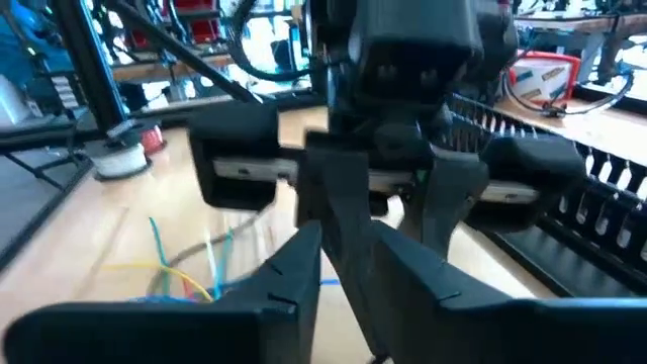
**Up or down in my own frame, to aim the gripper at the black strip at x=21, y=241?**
It's down.

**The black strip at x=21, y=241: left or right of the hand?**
Going by the photo, left.

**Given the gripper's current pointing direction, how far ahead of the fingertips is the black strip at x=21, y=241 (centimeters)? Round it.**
Still 15 cm.

